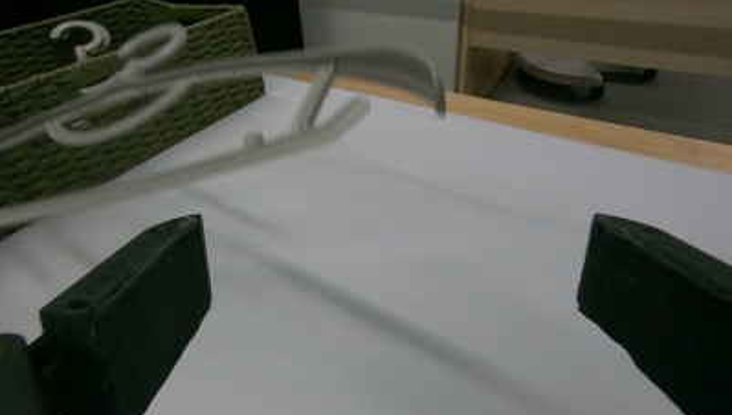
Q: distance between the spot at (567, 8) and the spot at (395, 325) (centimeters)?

133.5 cm.

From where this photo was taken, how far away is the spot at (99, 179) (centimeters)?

42.6 cm.

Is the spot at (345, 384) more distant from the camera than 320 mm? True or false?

False.

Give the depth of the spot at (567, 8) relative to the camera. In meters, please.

1.235 m.

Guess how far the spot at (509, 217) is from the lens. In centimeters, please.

34.2 cm.

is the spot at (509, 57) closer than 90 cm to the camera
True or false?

False.

